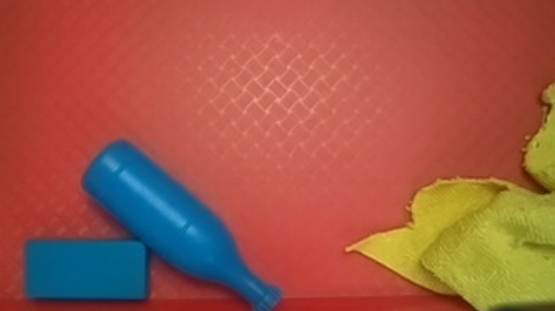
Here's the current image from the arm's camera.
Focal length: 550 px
if the fingers only open to 50 millimetres, is the smooth solid-blue rectangular block seen at (85, 271) narrow enough for them?
=> Yes
Which side of the image would the smooth solid-blue rectangular block seen at (85, 271) move toward on its way to the crumpled yellow cloth seen at (514, 225), the left or the right?
=> right
To end up at the blue bottle-shaped pin, should the smooth solid-blue rectangular block seen at (85, 271) be nudged left or right?
=> right
